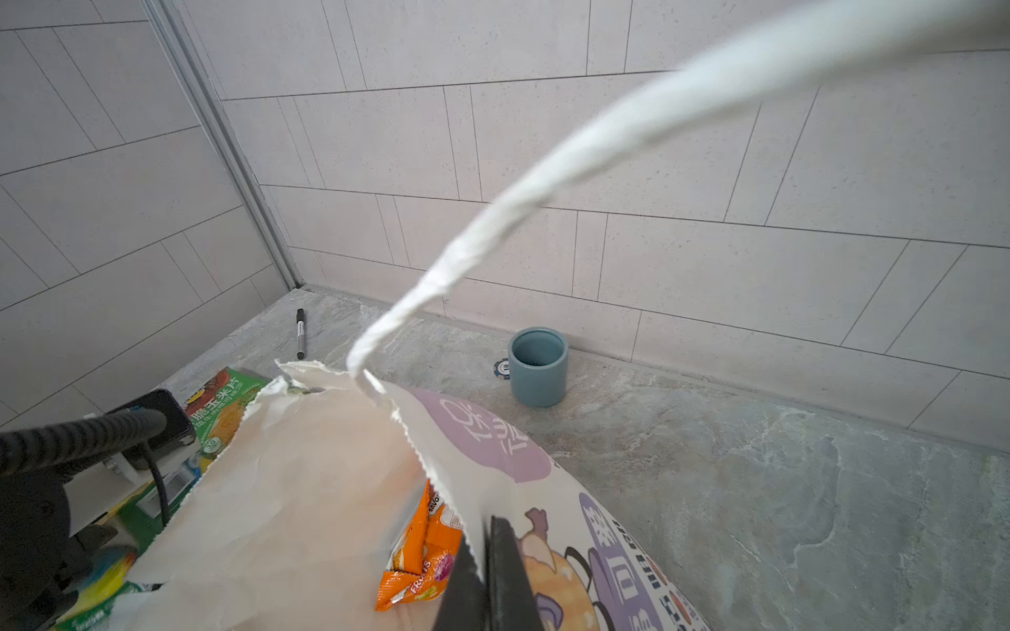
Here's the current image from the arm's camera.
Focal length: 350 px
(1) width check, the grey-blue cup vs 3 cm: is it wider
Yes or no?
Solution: Yes
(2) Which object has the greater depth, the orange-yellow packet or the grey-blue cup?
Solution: The farther one is the grey-blue cup.
